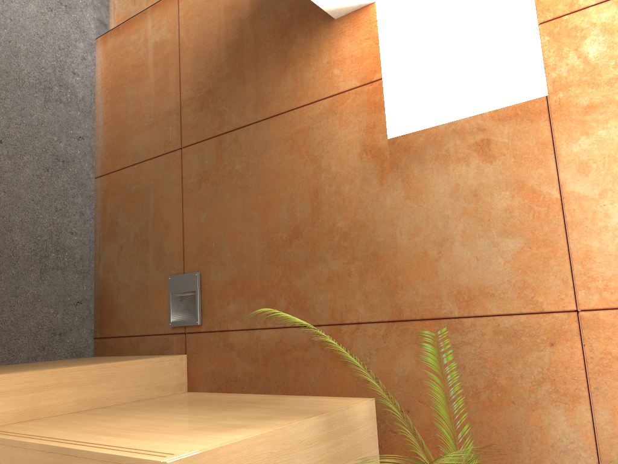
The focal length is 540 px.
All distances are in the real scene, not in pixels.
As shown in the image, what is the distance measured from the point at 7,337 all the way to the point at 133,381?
2.79 feet

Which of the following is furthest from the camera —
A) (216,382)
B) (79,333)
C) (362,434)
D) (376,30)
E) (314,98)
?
(79,333)

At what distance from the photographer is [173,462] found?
4.12 ft

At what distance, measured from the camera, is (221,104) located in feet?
8.89

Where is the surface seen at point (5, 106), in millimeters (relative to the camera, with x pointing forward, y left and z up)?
(2921, 1658, 687)

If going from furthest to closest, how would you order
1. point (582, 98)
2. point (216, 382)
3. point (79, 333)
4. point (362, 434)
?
point (79, 333) > point (216, 382) > point (362, 434) > point (582, 98)

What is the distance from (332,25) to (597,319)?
1.58 metres

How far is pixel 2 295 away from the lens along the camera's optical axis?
2.77m

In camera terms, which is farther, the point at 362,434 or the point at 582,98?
the point at 362,434

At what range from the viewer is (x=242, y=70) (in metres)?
2.65

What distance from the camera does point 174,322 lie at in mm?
2725

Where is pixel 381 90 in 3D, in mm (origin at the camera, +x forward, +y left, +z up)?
(2172, -293, 574)

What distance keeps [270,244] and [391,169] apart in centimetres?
67

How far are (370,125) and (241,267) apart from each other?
0.89 meters

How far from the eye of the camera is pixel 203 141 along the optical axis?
9.07 feet

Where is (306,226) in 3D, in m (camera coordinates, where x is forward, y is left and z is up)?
(2.32, 0.01, 0.02)

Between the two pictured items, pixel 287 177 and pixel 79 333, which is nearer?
pixel 287 177

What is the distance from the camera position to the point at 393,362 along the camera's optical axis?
2018 mm

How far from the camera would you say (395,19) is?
238 centimetres

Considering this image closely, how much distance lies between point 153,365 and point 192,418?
29.6 inches

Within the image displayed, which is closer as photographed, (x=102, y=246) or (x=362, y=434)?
(x=362, y=434)

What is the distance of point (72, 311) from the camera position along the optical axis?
3060 mm

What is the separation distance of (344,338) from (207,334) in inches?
30.8
